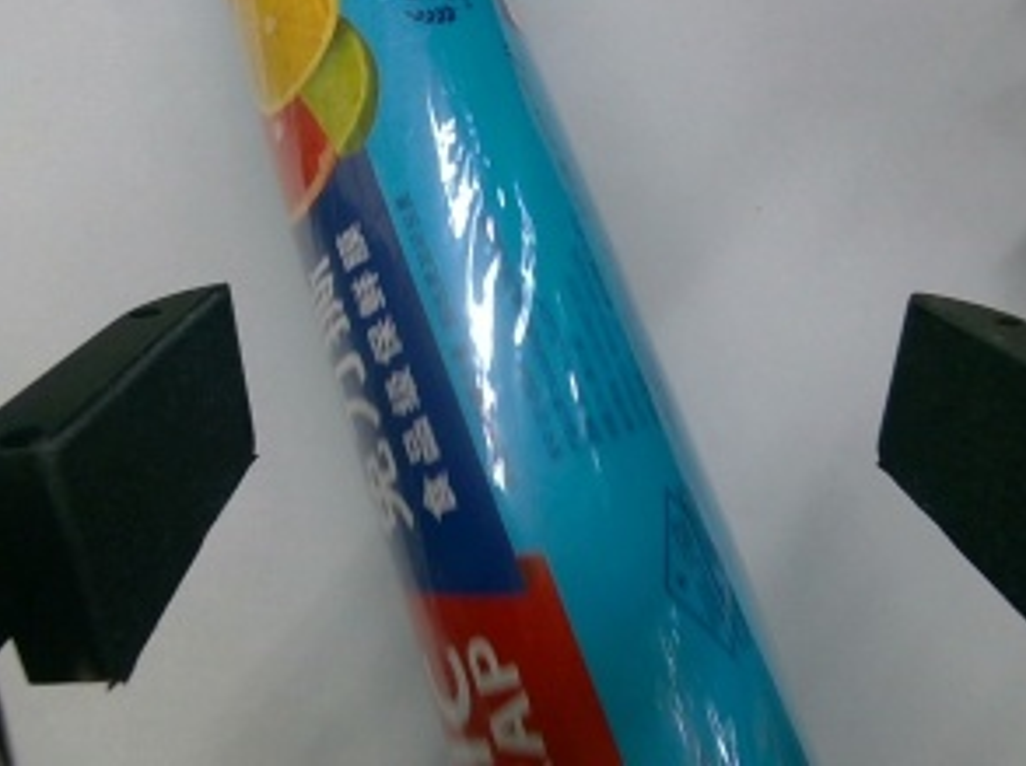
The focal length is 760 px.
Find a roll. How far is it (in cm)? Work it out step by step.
Position in the image: (527, 362)
Opposite edges: (349, 401), (623, 305)
Size in pixels = √((623 - 349)² + (401 - 305)²) = 290 px
Physical size ≈ 4.9 cm
Distance = focal length · physical size / size in pixels = 760 · 4.9 / 290 = 12.8 cm
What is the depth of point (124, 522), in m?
0.071
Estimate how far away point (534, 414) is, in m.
0.116
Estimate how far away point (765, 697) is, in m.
0.114
